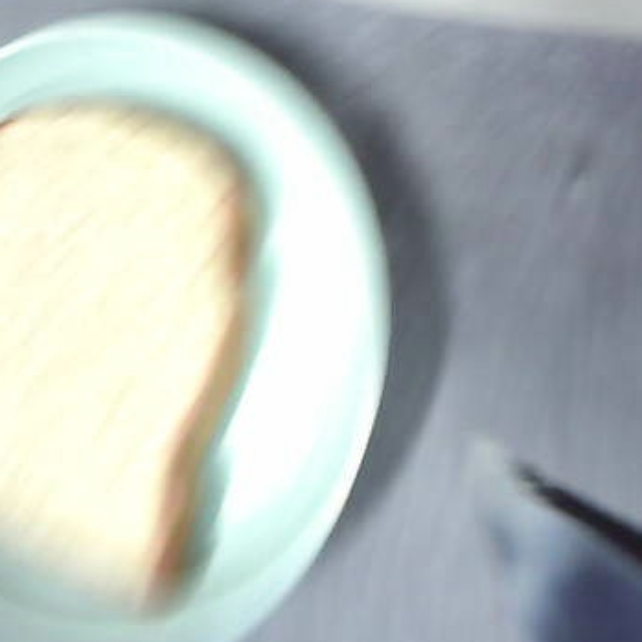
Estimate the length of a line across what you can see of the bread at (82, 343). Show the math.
Real size: about 14.8 cm
Endpoints: (14, 550), (158, 115)
Size in pixels = sqrt((158 - 14)^2 + (550 - 115)^2) = 458 px
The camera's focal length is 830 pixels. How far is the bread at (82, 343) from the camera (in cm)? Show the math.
Distance from the camera = focal length * real size / size in pixels = 830 * 14.8 / 458 = 26.8 cm
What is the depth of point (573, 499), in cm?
9.7
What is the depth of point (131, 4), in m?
0.28
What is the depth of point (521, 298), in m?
0.22
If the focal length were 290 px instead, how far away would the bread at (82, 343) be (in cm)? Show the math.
Distance from the camera = focal length * real size / size in pixels = 290 * 14.8 / 458 = 9.4 cm
